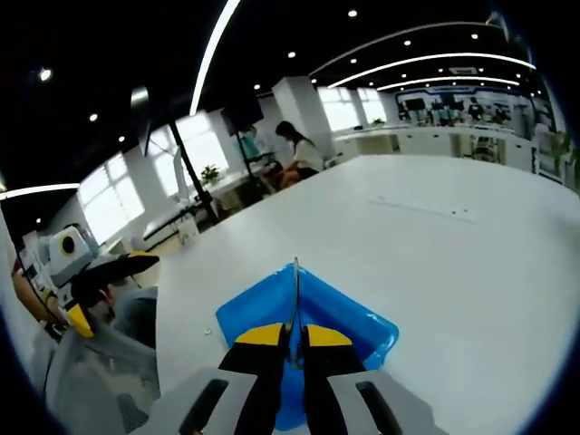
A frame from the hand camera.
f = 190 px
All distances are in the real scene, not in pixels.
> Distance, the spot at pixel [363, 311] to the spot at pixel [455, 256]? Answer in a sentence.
The real-world distance between the spot at pixel [363, 311] and the spot at pixel [455, 256] is approximately 19.5cm.
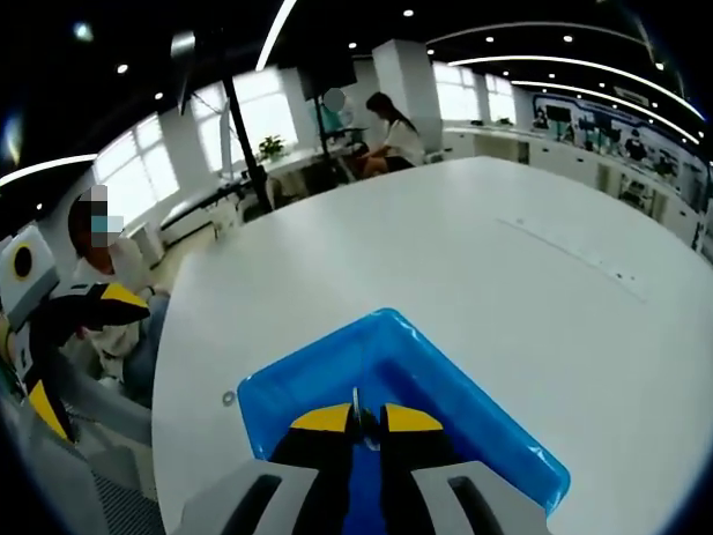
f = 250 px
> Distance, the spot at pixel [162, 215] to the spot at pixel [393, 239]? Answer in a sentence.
The real-world distance between the spot at pixel [162, 215] and the spot at pixel [393, 239] is approximately 449.2cm.
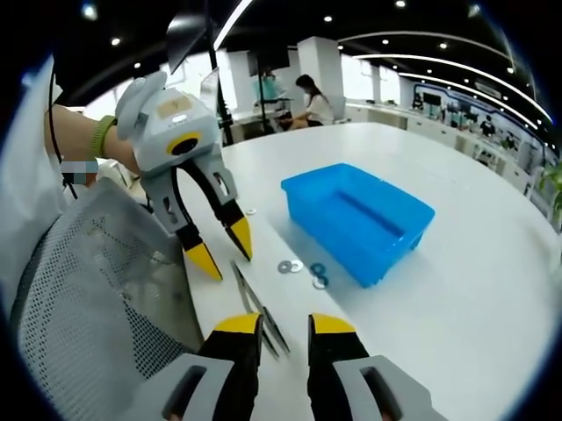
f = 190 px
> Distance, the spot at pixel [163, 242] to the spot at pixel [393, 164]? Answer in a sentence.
The real-world distance between the spot at pixel [163, 242] and the spot at pixel [393, 164] is approximately 52.4cm.
